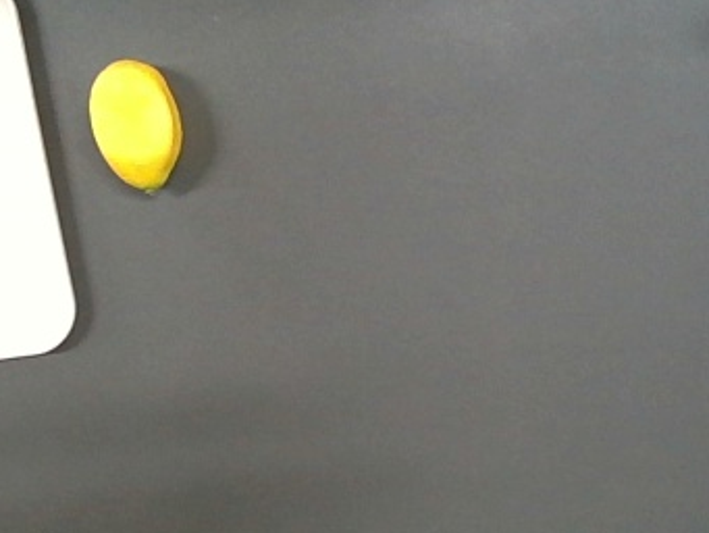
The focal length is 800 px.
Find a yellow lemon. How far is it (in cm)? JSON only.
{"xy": [134, 111], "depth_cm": 51.9}
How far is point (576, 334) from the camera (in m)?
0.579
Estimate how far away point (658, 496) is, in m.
0.598
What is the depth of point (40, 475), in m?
0.597
